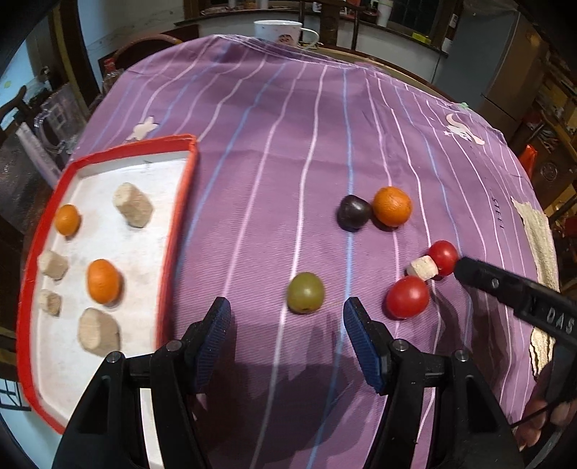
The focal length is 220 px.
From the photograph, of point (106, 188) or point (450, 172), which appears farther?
point (450, 172)

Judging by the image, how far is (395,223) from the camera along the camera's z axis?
0.173 meters

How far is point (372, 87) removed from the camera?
0.320 meters

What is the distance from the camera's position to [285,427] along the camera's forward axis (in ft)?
0.366

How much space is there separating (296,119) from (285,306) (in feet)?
0.720

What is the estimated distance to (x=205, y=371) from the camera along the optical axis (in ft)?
0.238

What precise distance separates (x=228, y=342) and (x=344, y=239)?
0.120 metres

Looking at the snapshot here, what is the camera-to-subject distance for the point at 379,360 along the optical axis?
0.224 ft

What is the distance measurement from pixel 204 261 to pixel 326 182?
0.130 meters

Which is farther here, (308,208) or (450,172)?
(450,172)

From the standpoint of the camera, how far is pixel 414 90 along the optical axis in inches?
14.49

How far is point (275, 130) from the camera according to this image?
231mm

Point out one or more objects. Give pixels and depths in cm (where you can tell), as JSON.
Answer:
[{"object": "red-rimmed tray", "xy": [180, 216], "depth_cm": 15.2}, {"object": "white mug", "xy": [277, 30]}, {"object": "green fruit", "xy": [305, 292], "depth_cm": 13.7}, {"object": "dark plum", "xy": [353, 213], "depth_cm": 17.1}, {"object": "glass mug", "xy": [60, 115]}]

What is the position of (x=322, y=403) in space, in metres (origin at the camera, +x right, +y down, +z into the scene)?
(0.024, 0.109, 0.121)

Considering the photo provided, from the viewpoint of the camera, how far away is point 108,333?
0.113 m

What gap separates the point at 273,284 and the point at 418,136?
0.299 metres

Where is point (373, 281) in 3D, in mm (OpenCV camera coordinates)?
(68, 30, 163)

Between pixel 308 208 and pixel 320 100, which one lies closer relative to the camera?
pixel 308 208
